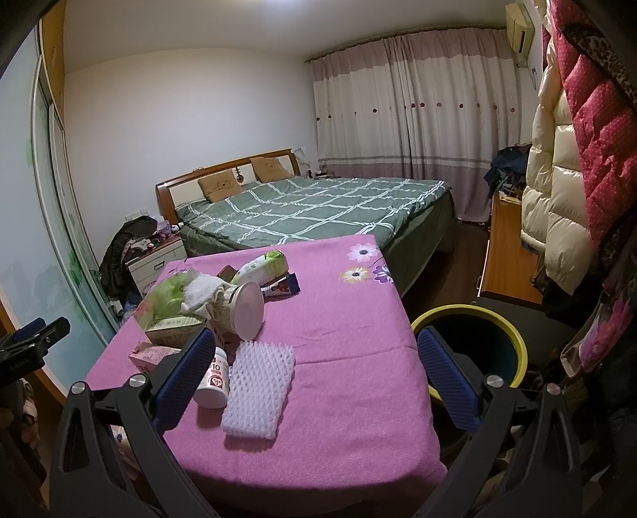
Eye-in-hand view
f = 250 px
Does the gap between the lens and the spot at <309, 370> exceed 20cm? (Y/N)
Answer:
Y
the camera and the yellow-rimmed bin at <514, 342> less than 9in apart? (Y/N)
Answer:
N
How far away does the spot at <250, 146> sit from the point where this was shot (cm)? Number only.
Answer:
273.4
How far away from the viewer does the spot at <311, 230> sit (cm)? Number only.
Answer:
130.5
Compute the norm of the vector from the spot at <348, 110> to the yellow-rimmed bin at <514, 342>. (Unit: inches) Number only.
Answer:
138.7
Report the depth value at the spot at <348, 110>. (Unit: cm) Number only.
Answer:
298.5
